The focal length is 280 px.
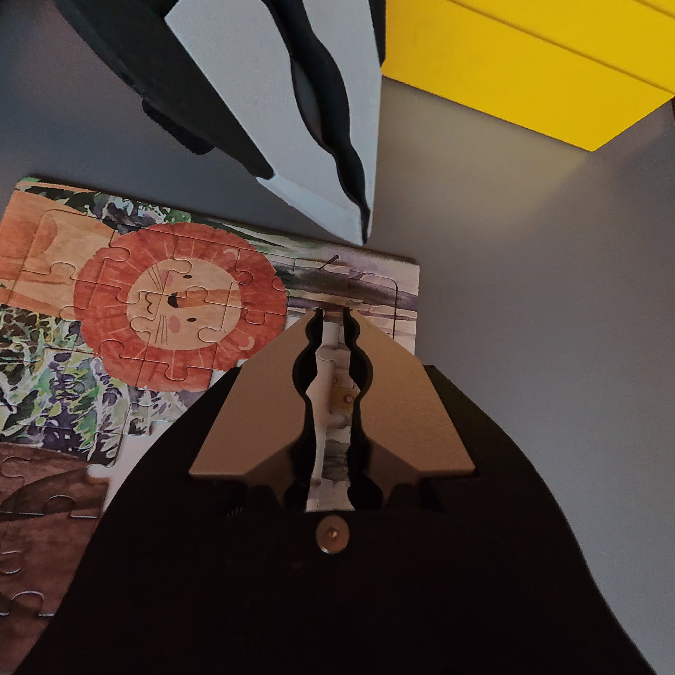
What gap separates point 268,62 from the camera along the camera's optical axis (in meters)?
0.079

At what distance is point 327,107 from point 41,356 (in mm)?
164

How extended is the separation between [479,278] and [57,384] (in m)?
0.234

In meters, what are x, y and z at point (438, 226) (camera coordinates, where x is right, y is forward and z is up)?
(0.066, 0.187, 0.073)

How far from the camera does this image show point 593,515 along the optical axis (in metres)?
0.164

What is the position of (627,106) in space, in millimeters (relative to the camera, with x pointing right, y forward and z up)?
(198, 194, 158)

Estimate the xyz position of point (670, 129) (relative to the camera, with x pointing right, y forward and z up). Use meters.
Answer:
(0.301, 0.256, 0.188)

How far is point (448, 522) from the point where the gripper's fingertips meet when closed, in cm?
11.4

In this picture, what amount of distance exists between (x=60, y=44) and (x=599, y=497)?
0.410 metres

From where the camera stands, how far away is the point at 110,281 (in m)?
0.142

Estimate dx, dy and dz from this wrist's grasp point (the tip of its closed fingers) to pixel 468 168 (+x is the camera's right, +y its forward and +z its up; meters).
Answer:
(0.095, 0.049, 0.108)

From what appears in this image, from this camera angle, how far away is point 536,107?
206 mm

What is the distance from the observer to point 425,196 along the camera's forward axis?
0.190m

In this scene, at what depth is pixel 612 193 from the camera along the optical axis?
0.224 meters

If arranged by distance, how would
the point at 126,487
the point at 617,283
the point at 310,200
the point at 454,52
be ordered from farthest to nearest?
the point at 617,283
the point at 454,52
the point at 310,200
the point at 126,487

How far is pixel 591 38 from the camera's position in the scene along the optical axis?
16.3 centimetres

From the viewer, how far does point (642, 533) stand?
0.167 m

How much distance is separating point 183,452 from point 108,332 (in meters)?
0.105

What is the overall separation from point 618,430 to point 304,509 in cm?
19.9

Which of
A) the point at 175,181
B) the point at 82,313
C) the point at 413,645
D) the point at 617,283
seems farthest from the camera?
the point at 617,283

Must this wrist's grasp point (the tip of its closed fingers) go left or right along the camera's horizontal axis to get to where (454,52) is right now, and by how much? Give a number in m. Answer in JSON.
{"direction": "right", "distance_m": 0.077}

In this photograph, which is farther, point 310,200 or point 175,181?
point 175,181

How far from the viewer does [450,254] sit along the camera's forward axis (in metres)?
0.184

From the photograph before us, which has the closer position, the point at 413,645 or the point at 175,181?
the point at 413,645

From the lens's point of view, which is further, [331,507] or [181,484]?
[331,507]

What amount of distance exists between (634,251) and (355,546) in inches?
11.64

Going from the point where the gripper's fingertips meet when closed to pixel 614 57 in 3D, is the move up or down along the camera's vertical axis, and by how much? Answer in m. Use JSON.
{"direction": "up", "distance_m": 0.155}
